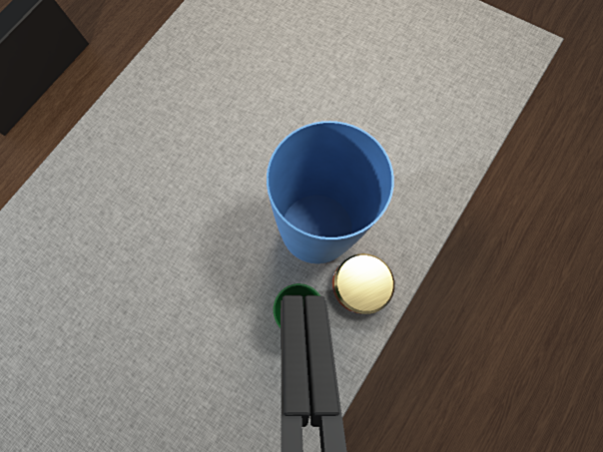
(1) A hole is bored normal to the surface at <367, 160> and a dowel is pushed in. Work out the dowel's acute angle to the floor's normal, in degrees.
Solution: 90°
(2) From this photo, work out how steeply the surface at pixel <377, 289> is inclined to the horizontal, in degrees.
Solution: 0°
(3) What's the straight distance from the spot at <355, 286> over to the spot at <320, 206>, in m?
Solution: 0.14 m
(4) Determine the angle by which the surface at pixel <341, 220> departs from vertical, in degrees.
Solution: 90°
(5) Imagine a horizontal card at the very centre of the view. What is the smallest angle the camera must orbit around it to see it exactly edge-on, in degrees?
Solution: 75°
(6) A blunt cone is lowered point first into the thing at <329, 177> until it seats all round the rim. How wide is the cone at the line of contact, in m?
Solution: 0.12 m
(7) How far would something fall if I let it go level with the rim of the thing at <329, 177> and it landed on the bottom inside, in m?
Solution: 0.19 m
